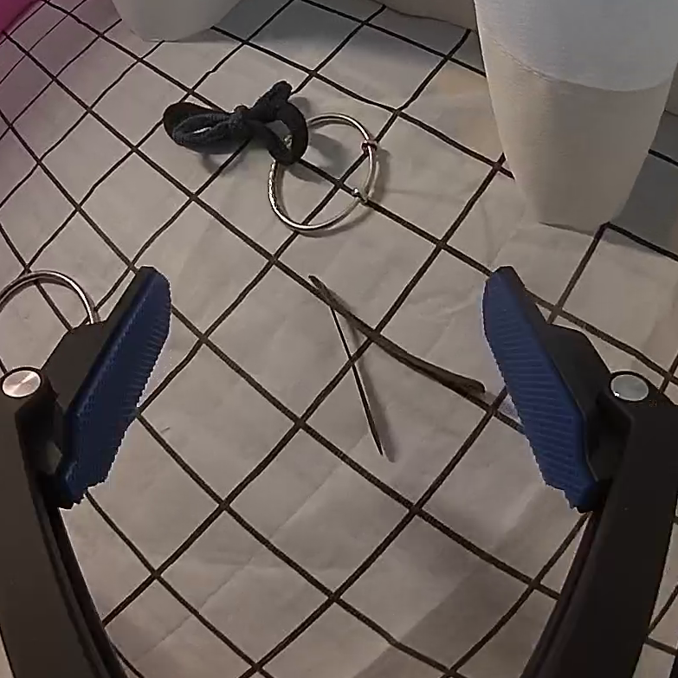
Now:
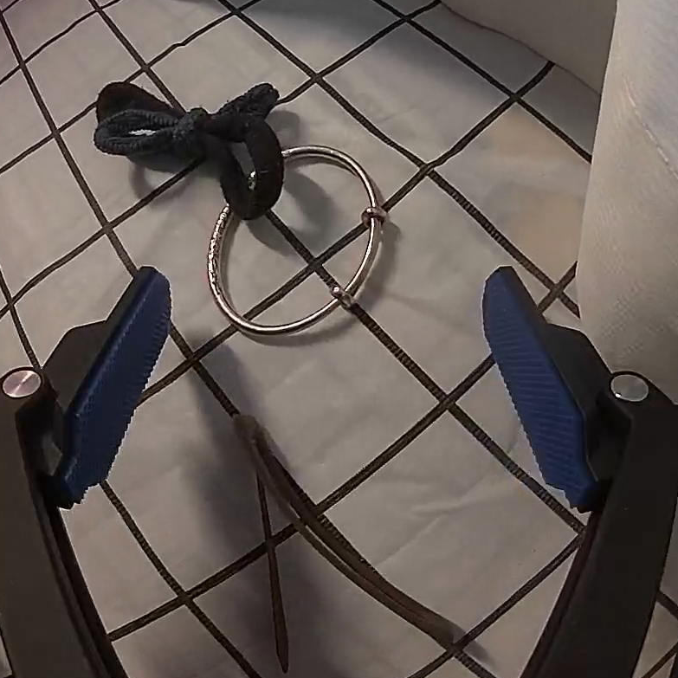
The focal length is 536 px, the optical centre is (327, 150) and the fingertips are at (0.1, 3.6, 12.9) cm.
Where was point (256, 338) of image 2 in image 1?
[312, 235]
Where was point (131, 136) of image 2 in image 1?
[197, 133]
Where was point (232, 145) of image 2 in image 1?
[269, 124]
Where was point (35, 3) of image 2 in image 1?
[85, 64]
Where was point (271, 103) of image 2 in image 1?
[288, 93]
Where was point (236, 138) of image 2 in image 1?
[271, 119]
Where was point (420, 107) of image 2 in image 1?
[386, 76]
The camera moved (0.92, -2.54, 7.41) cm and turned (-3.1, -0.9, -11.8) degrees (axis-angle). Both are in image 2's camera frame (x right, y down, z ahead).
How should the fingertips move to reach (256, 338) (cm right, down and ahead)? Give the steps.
Same point in image 1: (312, 235)
Lens distortion: small
With the camera's turn undone = (312, 235) rotated by (3.1, 0.9, 11.8) degrees = (306, 202)
Disparity in y = 202 - 338 = -136 px
Pixels from centre = 202 - 150 = 52 px
Depth = (focal length * move down - pixels from centre * move ahead) / disparity = (536 * (-2.54) - 52 * 7.41) / (-136) = (-1361.44 - 385.32) / (-136) = -1746.76 / (-136) = 12.8 cm
Right of the camera ≈ -1.8 cm
Down from the camera ≈ 4.7 cm
Offset = (right, down, depth) - fingertips = (-1.8, 4.7, 12.8) - (0.1, 3.6, 12.9) = (-1.9, 1.1, -0.1) cm
Between the fingers? maybe
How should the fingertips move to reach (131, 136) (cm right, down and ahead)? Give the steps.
Same point in image 1: (197, 133)
Lens distortion: too large to triangulate
Estimated depth ≈ 14.7 cm
Right of the camera ≈ -5.6 cm
Down from the camera ≈ -0.4 cm
Offset = (right, down, depth) - fingertips = (-5.6, -0.4, 14.7) - (0.1, 3.6, 12.9) = (-5.7, -4.0, 1.8) cm
Between the fingers? no
